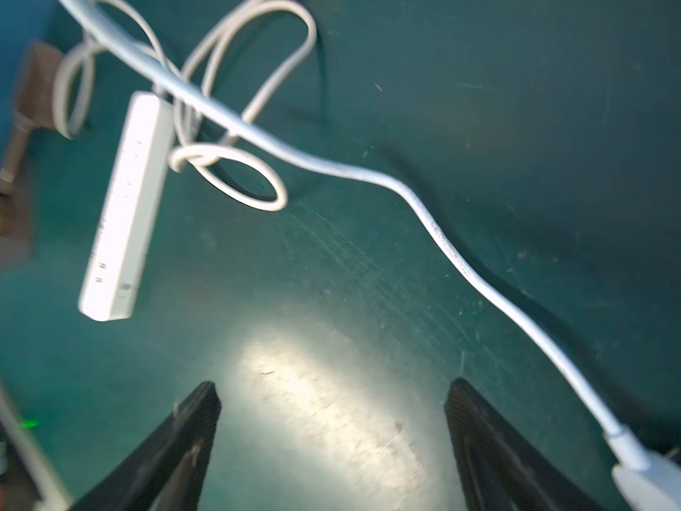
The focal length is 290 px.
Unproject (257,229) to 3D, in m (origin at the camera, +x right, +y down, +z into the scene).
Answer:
(-0.077, -0.023, 0.259)

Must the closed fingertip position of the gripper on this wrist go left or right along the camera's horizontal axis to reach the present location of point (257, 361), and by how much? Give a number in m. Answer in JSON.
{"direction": "left", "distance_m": 0.069}

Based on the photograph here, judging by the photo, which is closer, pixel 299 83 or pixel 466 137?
pixel 466 137

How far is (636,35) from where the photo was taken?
18.0 cm

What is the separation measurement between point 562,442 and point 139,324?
369 mm

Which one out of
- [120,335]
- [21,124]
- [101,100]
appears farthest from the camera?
[21,124]

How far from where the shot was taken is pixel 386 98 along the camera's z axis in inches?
8.93

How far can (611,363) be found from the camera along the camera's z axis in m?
0.179

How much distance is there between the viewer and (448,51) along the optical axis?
21.4 cm

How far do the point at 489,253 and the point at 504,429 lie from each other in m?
0.149

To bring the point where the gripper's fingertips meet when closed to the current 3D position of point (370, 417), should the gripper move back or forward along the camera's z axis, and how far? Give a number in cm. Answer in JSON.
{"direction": "forward", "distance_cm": 12.3}

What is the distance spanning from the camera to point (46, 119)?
363 millimetres

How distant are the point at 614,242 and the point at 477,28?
0.163m

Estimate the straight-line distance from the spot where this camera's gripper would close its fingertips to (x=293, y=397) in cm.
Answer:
16.0

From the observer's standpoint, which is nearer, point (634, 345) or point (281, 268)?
point (634, 345)

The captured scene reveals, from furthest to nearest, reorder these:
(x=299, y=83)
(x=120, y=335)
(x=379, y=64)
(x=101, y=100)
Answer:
(x=101, y=100)
(x=120, y=335)
(x=299, y=83)
(x=379, y=64)

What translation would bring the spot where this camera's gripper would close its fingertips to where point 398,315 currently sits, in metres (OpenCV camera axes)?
(0.047, -0.005, 0.120)

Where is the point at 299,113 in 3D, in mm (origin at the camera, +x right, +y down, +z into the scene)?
(-38, -120, 251)

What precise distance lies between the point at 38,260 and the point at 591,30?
61.5 cm

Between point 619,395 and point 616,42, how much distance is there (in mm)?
200

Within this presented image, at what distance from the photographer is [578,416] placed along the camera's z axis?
18.2 cm

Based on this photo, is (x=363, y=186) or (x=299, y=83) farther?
(x=299, y=83)

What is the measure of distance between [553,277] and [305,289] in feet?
0.566

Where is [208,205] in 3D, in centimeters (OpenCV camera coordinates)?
(-13.3, -4.8, 27.9)

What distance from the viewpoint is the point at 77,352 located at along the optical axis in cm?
32.9

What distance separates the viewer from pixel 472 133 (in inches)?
8.13

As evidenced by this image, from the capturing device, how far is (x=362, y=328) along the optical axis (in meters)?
0.225
